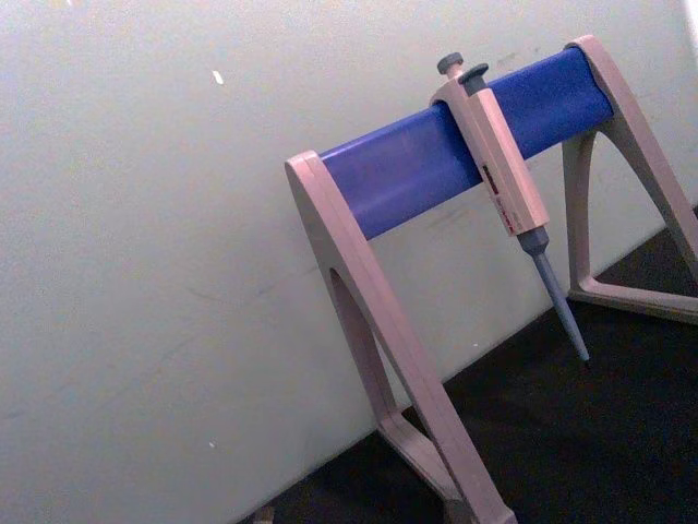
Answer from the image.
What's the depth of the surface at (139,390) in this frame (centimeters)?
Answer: 36.7 centimeters
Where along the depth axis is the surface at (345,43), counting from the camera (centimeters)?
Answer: 35.9 centimeters
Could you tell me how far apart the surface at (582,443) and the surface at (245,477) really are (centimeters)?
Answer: 31.2 centimeters
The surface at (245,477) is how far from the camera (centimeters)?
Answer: 41.6 centimeters
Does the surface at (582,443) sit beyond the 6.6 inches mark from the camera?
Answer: yes
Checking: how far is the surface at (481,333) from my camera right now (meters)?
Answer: 0.452 meters
